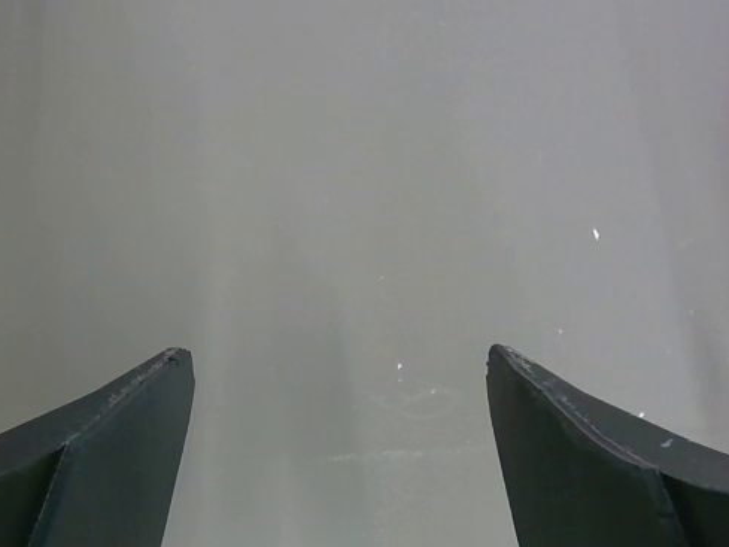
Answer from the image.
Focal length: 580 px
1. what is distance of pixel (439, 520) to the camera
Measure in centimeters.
27.1 cm
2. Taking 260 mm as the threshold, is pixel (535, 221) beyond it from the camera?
yes
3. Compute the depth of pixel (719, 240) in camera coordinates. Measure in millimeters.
393 mm
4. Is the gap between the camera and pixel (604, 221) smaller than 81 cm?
yes
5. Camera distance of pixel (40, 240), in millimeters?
243 mm
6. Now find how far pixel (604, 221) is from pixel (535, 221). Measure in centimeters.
5.1 cm
